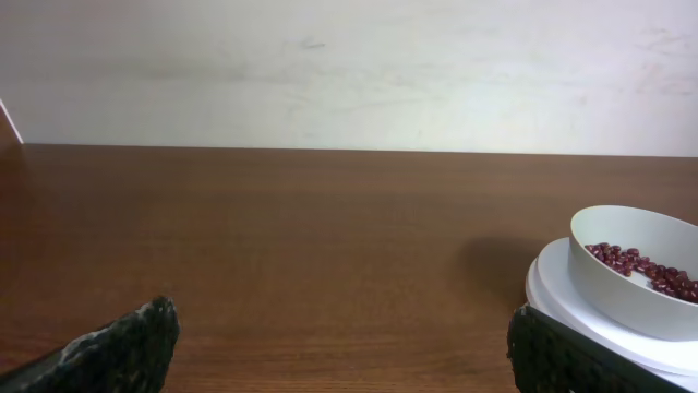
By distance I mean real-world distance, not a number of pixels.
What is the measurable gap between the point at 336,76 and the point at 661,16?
1.632ft

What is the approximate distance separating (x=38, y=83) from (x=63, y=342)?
1.653 ft

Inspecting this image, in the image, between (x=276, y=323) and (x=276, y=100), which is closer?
(x=276, y=323)

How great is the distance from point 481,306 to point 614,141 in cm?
50.6

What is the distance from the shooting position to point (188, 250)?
1.239 feet

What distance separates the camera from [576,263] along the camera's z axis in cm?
27.5

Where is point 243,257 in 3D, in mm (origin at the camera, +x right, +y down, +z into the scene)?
(-112, 62, 372)

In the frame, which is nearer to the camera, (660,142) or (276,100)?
(276,100)

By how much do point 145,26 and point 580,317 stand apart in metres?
0.65

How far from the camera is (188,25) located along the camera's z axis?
53.1 centimetres

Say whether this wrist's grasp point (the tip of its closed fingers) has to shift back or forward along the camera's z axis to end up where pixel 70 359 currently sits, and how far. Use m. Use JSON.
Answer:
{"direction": "back", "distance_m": 0.033}

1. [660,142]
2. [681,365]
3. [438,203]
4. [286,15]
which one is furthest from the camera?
[660,142]

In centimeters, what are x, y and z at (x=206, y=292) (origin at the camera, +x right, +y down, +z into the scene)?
(-13.4, 8.8, 32.9)

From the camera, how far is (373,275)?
0.35 m

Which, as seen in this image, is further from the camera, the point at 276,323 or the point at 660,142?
the point at 660,142

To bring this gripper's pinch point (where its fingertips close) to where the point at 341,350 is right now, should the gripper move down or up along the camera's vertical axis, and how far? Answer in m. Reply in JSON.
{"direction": "down", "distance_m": 0.088}

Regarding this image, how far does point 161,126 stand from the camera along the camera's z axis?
60.8cm

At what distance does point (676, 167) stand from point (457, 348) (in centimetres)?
59.7

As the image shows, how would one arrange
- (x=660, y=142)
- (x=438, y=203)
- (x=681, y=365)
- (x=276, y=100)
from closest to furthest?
(x=681, y=365) → (x=438, y=203) → (x=276, y=100) → (x=660, y=142)

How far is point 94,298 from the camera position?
1.041 ft

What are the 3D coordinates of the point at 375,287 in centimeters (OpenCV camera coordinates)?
(2.5, 8.6, 34.0)

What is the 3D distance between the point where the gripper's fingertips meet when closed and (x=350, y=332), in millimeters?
216

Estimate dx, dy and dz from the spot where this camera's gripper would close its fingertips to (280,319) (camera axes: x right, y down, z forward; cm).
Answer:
(-5.9, 7.1, 20.9)

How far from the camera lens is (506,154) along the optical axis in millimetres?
631

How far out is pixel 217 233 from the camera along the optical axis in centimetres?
40.6

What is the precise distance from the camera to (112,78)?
1.862ft

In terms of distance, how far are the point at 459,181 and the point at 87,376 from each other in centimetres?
51.9
